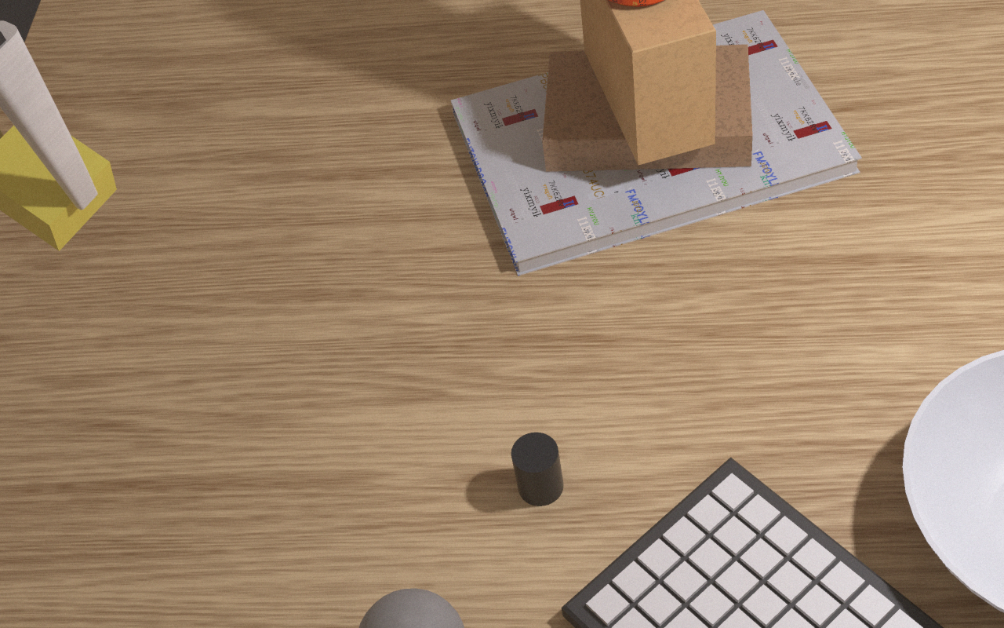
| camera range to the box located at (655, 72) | 80.6 centimeters |
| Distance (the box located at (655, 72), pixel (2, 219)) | 47.7 centimeters |
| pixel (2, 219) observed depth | 96.3 centimeters |
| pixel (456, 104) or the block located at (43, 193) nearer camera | the block located at (43, 193) |
